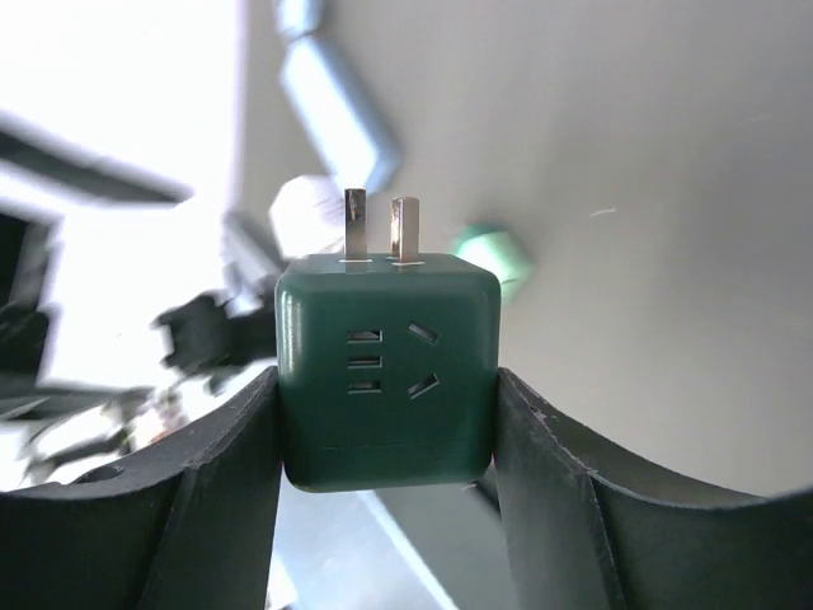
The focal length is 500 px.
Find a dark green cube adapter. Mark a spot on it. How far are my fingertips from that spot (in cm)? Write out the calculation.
Where the fingertips would meet: pixel (394, 377), depth ≈ 14.9 cm
Dark green cube adapter: pixel (388, 337), depth ≈ 11.8 cm
Forward = object depth − fingertip depth = 11.8 − 14.9 = -3.1 cm
Right of the fingertips ≈ -0.1 cm
Down from the fingertips ≈ -1.3 cm
Distance = √(forward² + right² + down²) = √((-3.1)² + (-0.1)² + (-1.3)²) = 3.4 cm
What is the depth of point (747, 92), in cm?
20.8
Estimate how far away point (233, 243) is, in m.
0.775
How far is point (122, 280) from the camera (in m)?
0.800
